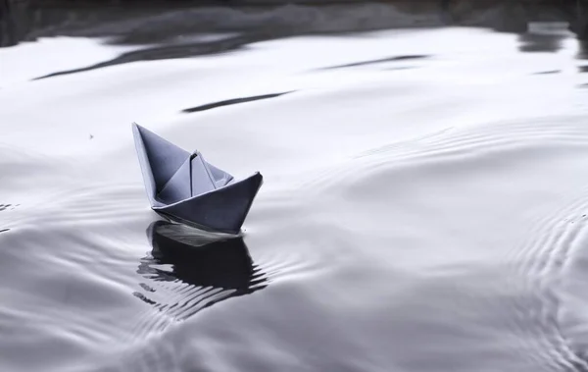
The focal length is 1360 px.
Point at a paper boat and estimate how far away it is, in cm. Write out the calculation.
Position in the image: (192, 186)
Edge pixels: (135, 146), (245, 217)
Span in the image = √((245 − 135)² + (217 − 146)²) = 131 px
Real span ≈ 16.0 cm
Distance = focal length × real span / span in the image = 1360 × 16.0 / 131 = 166.1 cm
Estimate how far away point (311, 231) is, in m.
1.716
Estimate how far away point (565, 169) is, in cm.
192.7
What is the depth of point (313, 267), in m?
1.613
